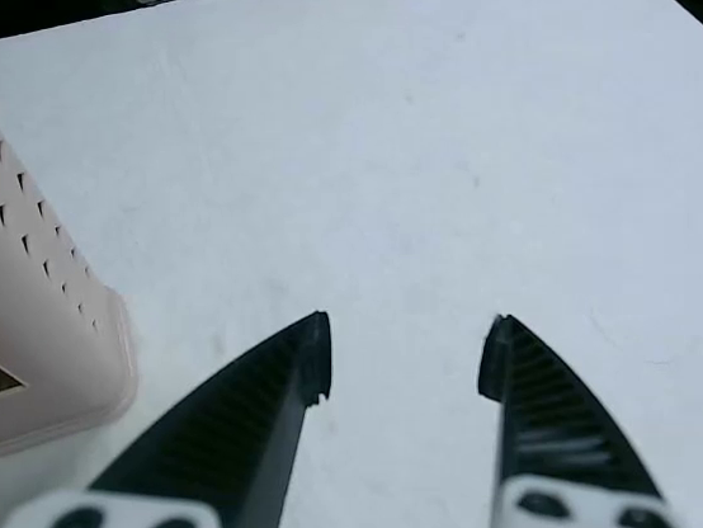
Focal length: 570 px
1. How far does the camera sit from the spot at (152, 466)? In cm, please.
~8.8 cm
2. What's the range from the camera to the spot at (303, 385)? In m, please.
~0.120 m
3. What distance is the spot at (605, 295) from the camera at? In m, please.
~0.305 m
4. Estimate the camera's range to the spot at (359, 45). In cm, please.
~39.7 cm
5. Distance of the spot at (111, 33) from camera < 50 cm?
yes
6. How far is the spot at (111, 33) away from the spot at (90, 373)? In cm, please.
~26.1 cm
